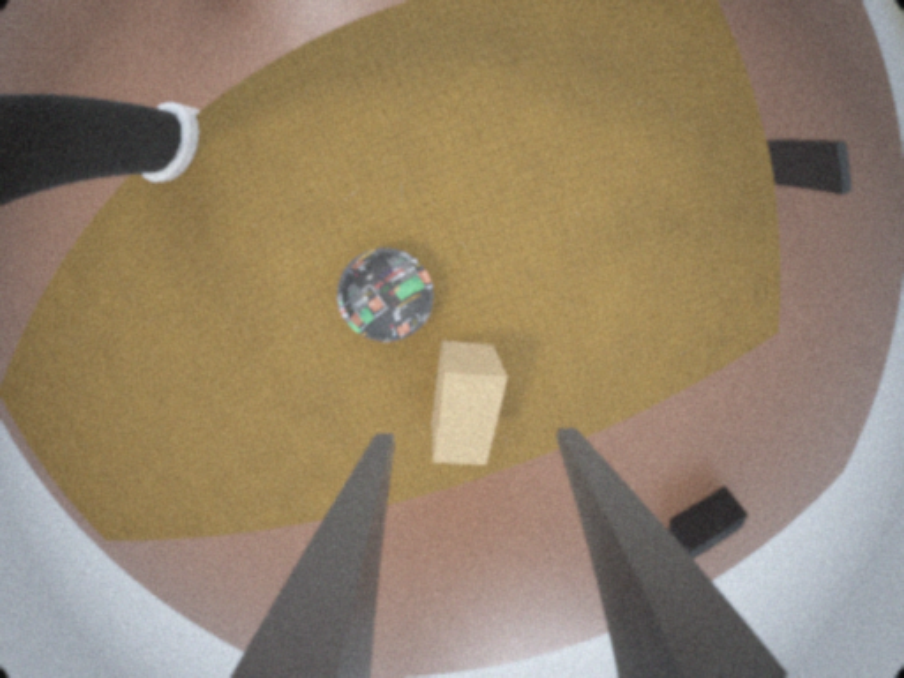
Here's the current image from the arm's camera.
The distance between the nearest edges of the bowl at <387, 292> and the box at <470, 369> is 3.3 cm.
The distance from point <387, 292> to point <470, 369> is 11.5 cm.
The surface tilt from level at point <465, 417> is 0 degrees.
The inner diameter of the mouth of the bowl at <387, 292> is 8.5 cm.
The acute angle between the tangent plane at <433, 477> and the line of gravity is 90 degrees.
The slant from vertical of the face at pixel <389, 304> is 89 degrees.
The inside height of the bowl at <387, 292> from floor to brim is 2.1 cm.
